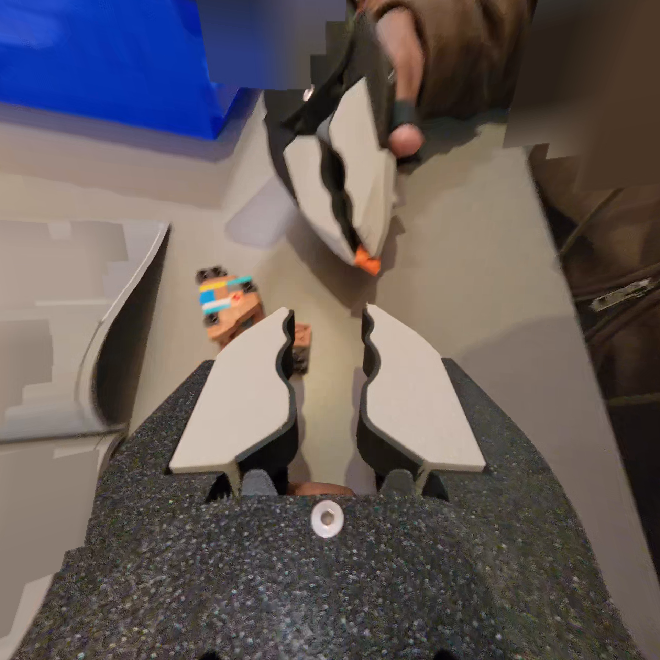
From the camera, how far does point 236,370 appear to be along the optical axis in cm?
8.9

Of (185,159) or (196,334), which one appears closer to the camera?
(196,334)

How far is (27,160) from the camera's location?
246 mm

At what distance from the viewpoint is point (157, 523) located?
0.053 m

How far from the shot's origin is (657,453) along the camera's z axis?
0.549 ft

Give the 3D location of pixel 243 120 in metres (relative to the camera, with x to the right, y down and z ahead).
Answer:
(-0.091, -0.220, 0.292)

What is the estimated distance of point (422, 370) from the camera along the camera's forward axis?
0.088 m

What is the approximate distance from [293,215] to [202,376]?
198mm

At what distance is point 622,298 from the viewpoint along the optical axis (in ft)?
0.628

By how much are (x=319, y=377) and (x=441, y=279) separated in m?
0.132

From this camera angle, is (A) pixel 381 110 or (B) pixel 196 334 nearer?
(A) pixel 381 110

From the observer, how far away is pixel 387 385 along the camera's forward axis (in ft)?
0.272

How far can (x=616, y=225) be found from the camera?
195mm

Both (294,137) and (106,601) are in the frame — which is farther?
(294,137)

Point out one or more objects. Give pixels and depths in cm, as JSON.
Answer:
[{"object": "model", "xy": [228, 307], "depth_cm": 16.9}, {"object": "sub-assembly", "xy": [303, 337], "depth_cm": 19.2}, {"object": "open grey booklet", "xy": [71, 321], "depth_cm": 15.6}, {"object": "orange plate", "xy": [368, 263], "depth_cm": 17.1}, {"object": "blue bin", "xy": [107, 71], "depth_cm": 22.8}]

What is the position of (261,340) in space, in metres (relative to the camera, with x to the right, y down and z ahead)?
(-0.025, 0.004, 0.102)

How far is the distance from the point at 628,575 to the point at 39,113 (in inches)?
23.02

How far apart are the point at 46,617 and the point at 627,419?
0.921 ft
